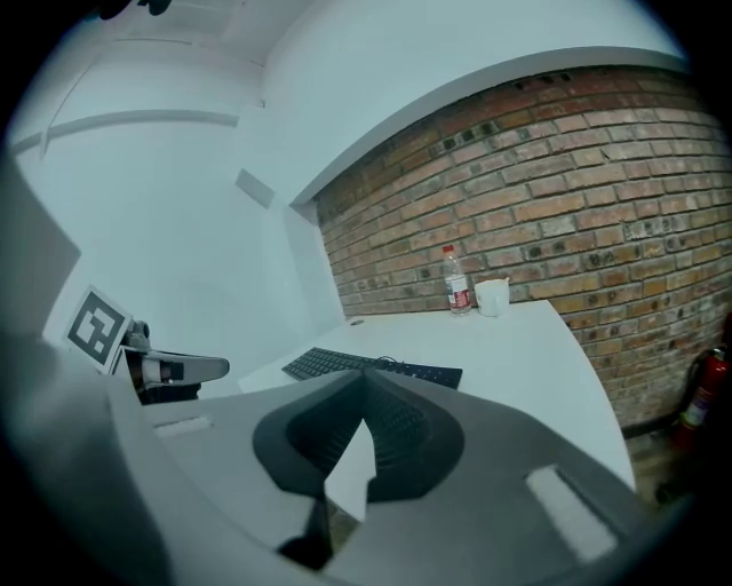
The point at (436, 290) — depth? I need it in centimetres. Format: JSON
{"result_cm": 60.0}
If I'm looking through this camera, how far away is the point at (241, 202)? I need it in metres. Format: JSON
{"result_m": 0.743}
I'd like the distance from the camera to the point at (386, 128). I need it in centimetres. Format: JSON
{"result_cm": 45.5}
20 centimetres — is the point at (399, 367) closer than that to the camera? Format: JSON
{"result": false}
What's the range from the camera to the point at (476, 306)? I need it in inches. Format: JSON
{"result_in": 20.3}
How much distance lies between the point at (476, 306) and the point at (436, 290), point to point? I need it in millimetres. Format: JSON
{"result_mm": 149}
